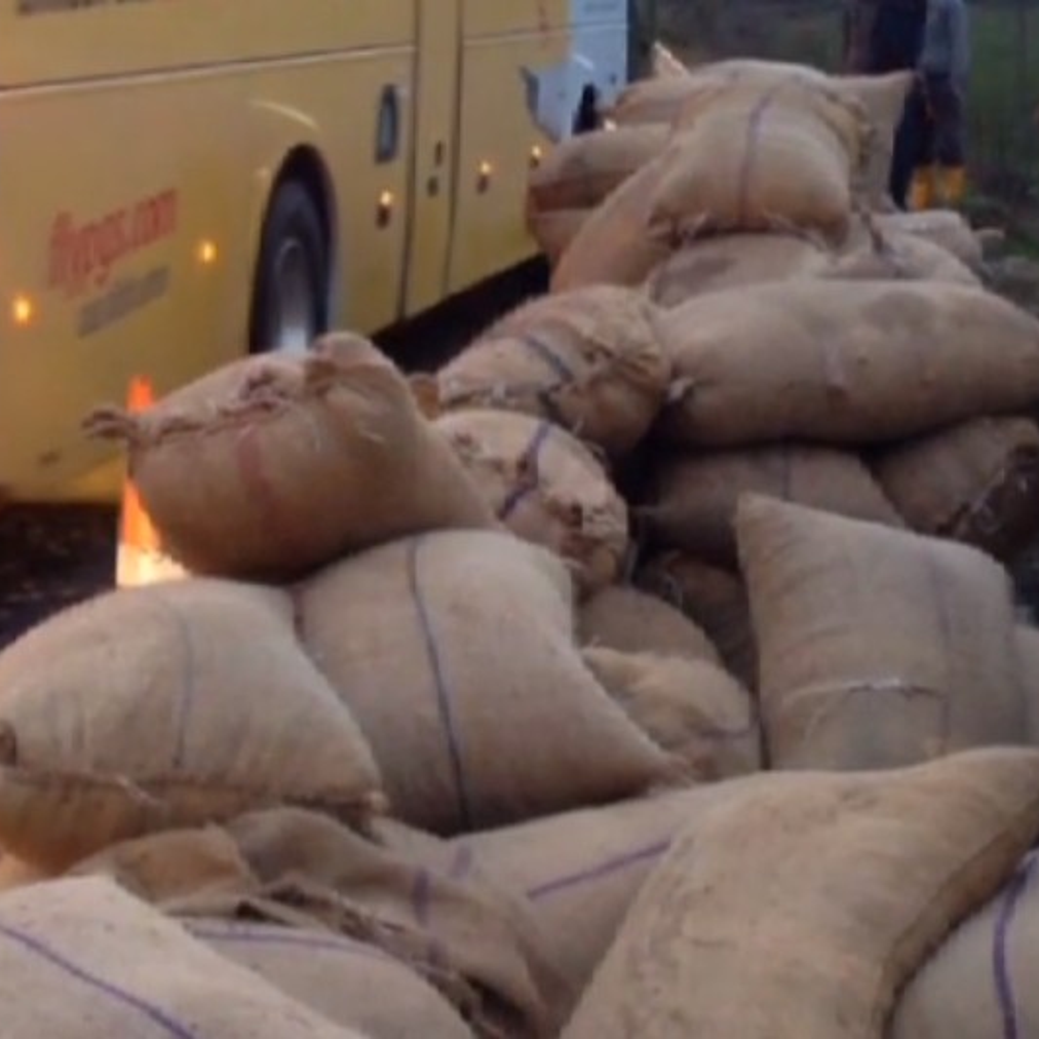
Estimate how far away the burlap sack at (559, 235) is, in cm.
1032.8
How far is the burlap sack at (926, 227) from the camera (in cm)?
885.2
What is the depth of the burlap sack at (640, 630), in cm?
555.9
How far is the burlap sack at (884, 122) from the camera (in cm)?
1019.5
